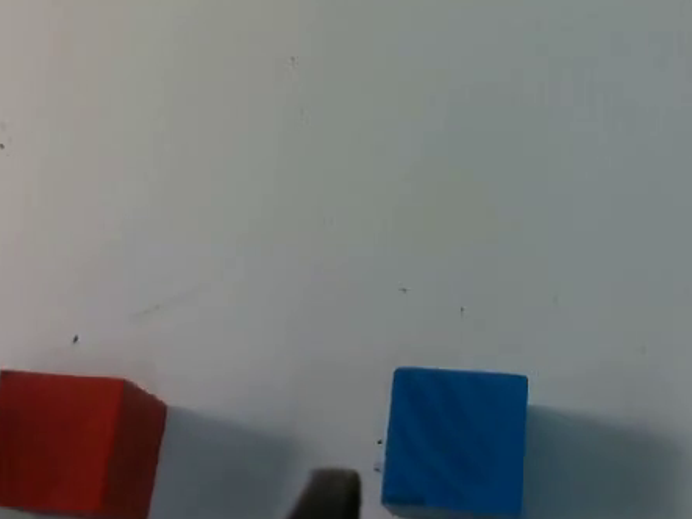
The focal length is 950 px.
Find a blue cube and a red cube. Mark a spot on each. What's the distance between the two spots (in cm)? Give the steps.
Blue cube: pixel (458, 446), depth ~ 33.4 cm
Red cube: pixel (67, 446), depth ~ 34.9 cm
Gap across the image ~ 14.1 cm
Depth gap = 34.9 - 33.4 = 1.5 cm
Straight-line distance = sqrt(gap across the image**2 + depth gap**2) = sqrt(14.1**2 + 1.5**2) = 14.2 cm
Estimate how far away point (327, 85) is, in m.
0.45
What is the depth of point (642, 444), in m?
0.38
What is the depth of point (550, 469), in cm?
37.7
